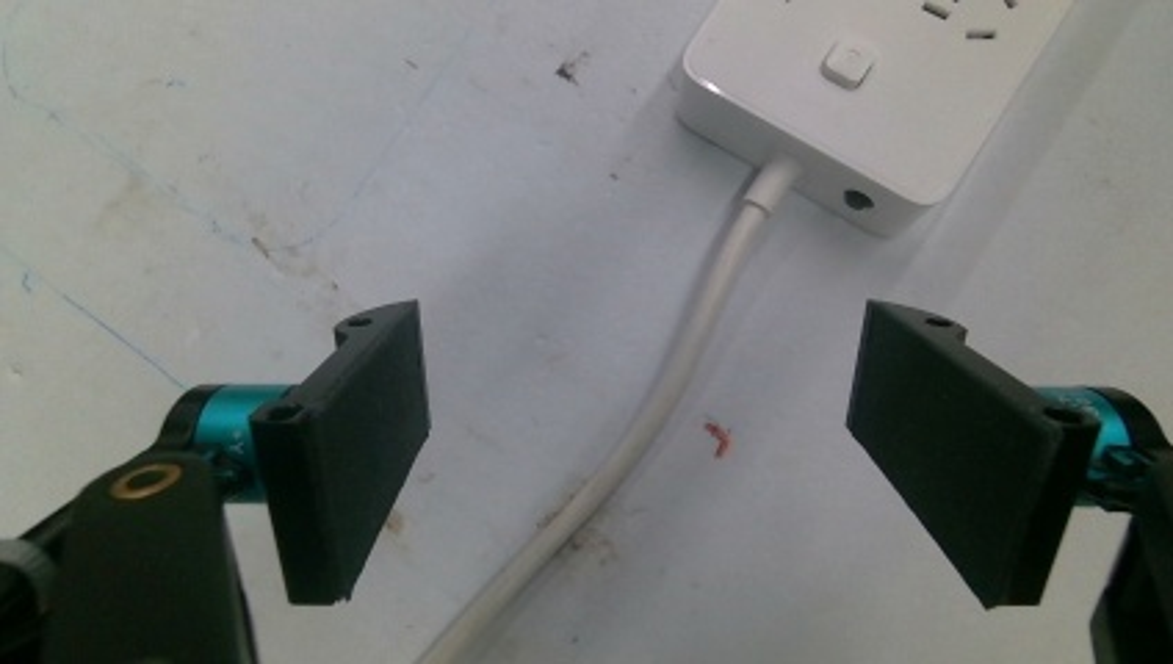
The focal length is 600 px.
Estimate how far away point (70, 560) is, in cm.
5.5
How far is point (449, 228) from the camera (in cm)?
20.9
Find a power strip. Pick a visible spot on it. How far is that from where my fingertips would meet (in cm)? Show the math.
Where the fingertips would meet: at (637, 371), depth ~ 11.4 cm
Power strip: at (861, 87), depth ~ 17.0 cm
Forward = object depth - fingertip depth = 17.0 - 11.4 = 5.6 cm
Right of the fingertips ~ 6.9 cm
Down from the fingertips ~ -7.7 cm
Straight-line distance = sqrt(forward**2 + right**2 + down**2) = sqrt(5.6**2 + 6.9**2 + (-7.7)**2) = 11.8 cm
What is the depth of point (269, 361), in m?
0.21
